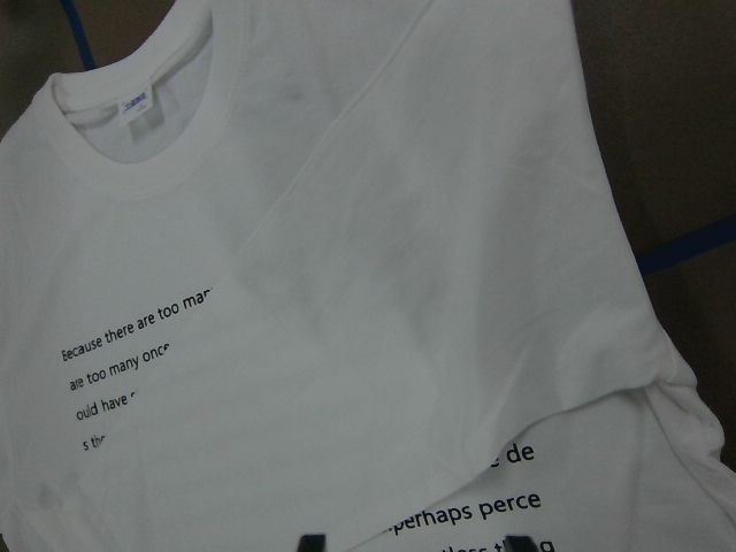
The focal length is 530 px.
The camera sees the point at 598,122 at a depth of 250 mm.
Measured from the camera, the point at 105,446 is 383 mm away.
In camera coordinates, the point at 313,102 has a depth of 308 mm.
